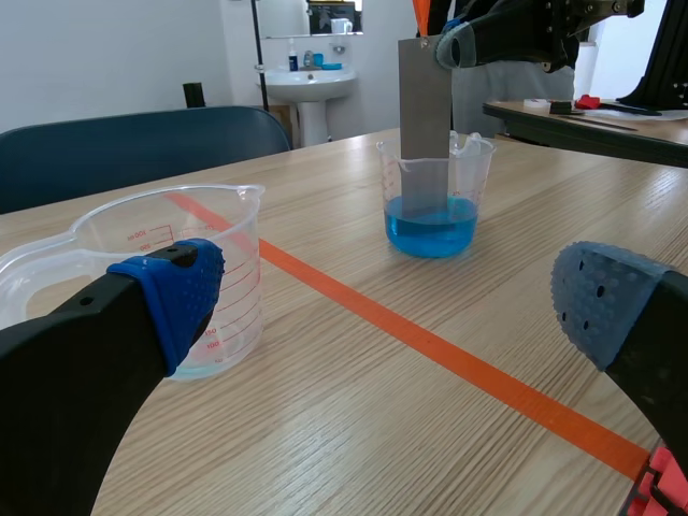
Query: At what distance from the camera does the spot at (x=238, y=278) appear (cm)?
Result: 22 centimeters.
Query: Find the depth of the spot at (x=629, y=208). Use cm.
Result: 45 centimeters.
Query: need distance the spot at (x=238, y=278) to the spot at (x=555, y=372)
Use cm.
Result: 18 centimeters.
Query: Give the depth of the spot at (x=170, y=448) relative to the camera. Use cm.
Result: 19 centimeters.
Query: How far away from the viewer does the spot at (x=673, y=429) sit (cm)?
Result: 8 centimeters.
